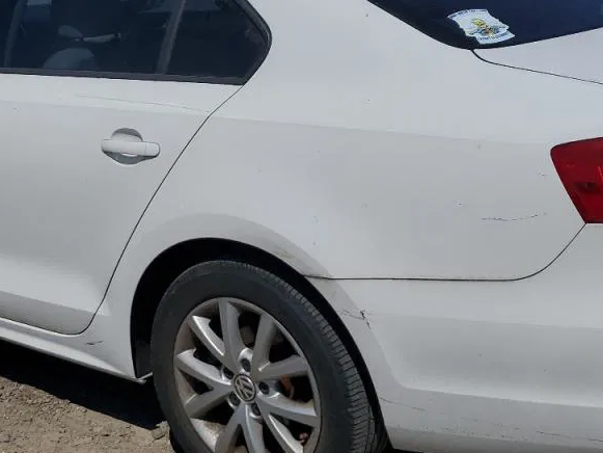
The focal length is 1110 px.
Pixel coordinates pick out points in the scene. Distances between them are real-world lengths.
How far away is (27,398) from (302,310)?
1548 mm

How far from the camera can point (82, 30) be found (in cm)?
350

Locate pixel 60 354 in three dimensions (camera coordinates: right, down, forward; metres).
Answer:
(-0.77, 0.41, 3.57)

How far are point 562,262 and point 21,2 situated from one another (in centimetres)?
202

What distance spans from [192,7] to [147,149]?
45 cm

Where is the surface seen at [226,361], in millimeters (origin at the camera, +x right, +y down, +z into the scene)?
(-211, 375, 3140)

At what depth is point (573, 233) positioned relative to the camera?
8.35 ft

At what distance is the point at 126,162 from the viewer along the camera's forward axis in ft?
10.4

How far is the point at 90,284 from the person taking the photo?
11.1 feet

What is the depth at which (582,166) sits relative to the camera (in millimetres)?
2528

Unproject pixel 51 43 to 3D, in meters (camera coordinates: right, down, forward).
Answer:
(-0.81, -0.59, 3.54)

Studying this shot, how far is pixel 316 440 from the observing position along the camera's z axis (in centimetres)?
304

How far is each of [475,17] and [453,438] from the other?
3.63 ft

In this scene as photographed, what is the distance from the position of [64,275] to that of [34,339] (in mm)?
325

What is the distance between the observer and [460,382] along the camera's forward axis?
9.02 feet

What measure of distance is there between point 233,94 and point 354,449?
1.00 m

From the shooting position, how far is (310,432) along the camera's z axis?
3096mm

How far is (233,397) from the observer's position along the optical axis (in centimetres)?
320
